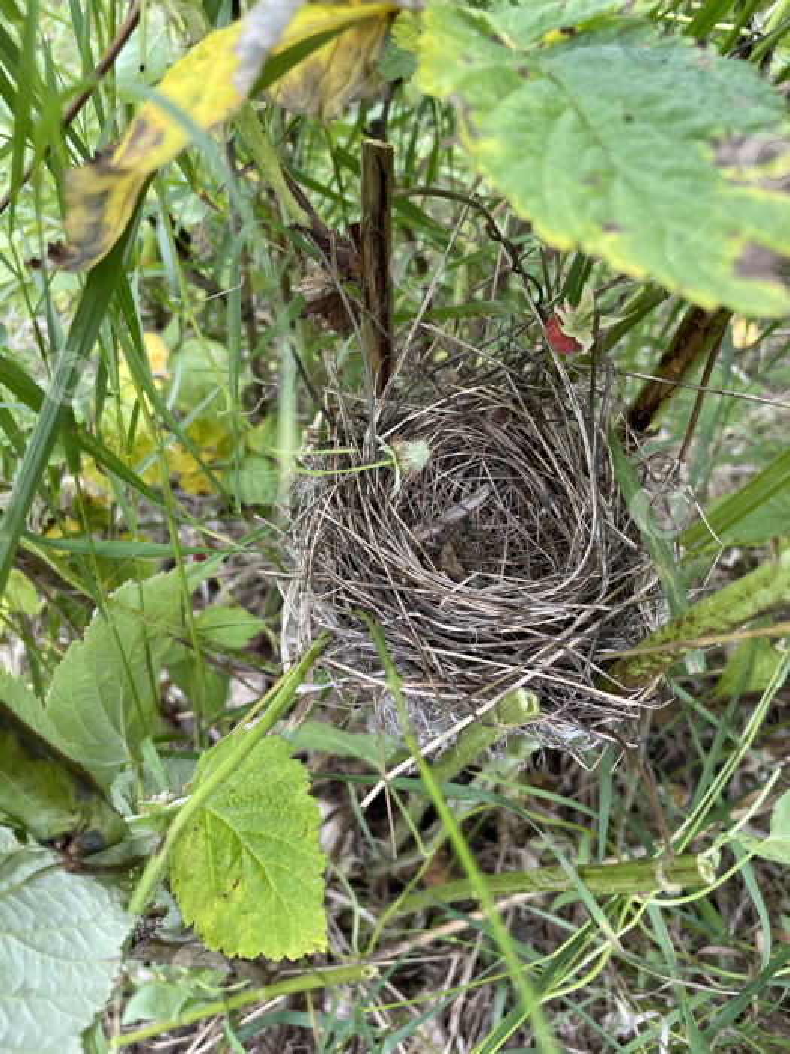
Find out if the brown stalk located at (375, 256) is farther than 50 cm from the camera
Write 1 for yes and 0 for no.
0
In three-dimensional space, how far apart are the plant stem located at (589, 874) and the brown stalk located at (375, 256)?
I get 20.0 cm.
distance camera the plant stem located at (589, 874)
Roughly 32.2 cm.
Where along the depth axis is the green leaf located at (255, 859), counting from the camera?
The depth is 29.2 cm.
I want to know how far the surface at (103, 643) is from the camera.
The depth is 32.7 cm.
